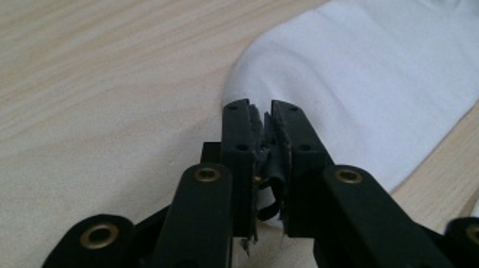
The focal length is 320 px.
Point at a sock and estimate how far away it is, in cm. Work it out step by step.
Location: (386, 61)
Endpoints: (333, 0), (446, 133)
Size in pixels = sqrt((446 - 333)**2 + (133 - 0)**2) = 175 px
True size ~ 8.1 cm
Depth = focal length * true size / size in pixels = 320 * 8.1 / 175 = 14.8 cm
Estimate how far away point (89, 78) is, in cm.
12.4
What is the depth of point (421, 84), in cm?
14.3
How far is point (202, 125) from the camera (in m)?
0.12
